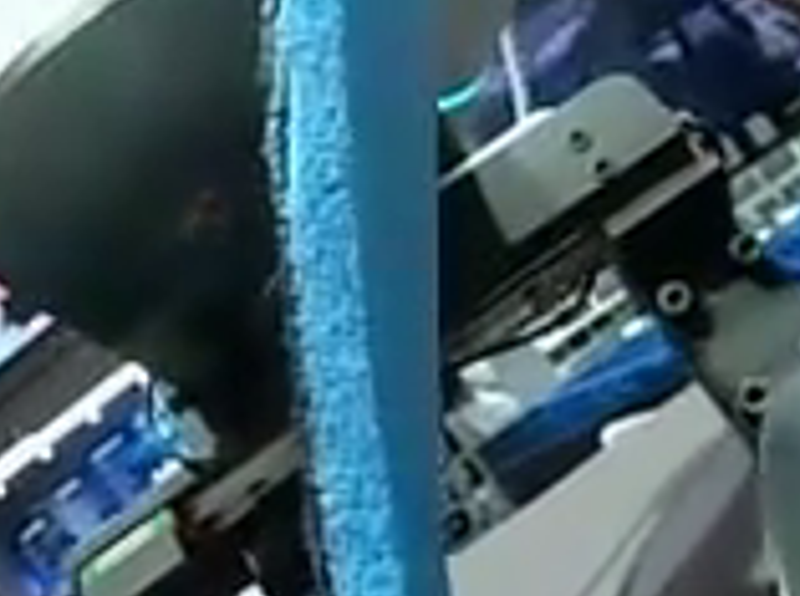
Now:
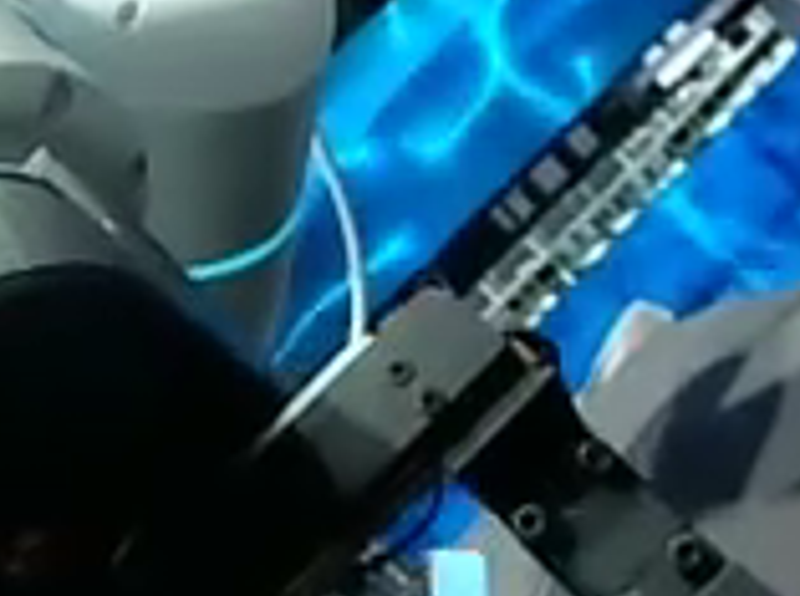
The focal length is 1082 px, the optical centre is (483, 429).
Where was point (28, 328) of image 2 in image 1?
[245, 6]
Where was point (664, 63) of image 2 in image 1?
out of view
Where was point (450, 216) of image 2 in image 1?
hidden
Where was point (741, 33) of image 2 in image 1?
out of view
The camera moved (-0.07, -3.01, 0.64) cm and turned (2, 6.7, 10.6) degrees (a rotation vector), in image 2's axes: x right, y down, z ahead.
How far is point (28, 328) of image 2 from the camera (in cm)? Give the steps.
Match in image 1: (245, 6)
Lens distortion: too large to triangulate
Depth by eye ≈ 11.9 cm
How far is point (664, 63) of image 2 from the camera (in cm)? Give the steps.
Match in image 1: out of view, so can't triangulate
Depth by eye ≈ 247.4 cm
